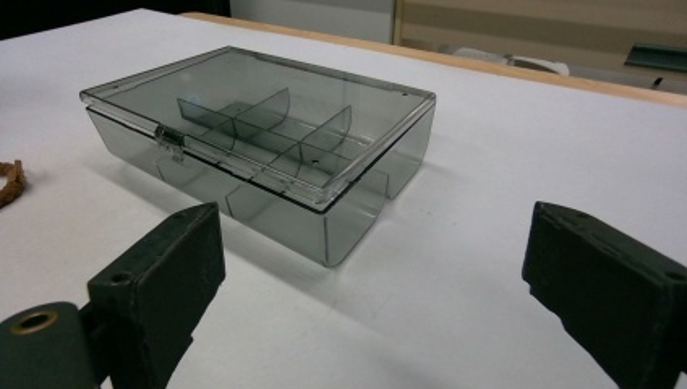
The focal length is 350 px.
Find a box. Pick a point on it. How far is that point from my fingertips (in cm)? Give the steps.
Where the fingertips would meet: pixel (370, 214), depth ≈ 11.2 cm
Box: pixel (289, 140), depth ≈ 26.0 cm
Ahead = object depth - fingertip depth = 26.0 - 11.2 = 14.8 cm
Right of the fingertips ≈ -4.8 cm
Down from the fingertips ≈ -4.6 cm
Distance = √(ahead² + right² + down²) = √(14.8² + (-4.8)² + (-4.6)²) = 16.2 cm
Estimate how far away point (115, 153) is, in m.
0.230
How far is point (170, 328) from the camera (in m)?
0.067
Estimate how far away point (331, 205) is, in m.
0.149
